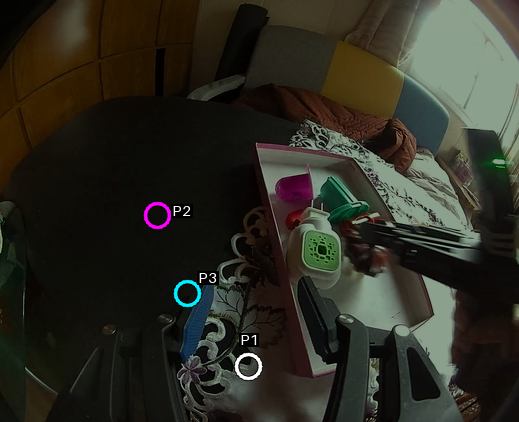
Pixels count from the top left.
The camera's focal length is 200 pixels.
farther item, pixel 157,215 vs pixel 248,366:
pixel 157,215
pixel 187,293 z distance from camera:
16.8 cm
